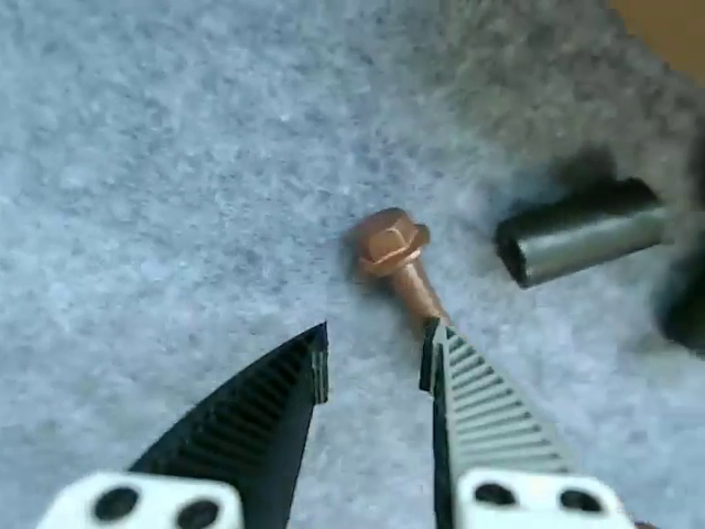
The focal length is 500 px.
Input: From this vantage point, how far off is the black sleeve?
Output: 12.2 cm
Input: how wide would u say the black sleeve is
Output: 1.9 cm
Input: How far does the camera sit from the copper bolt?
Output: 12.4 cm
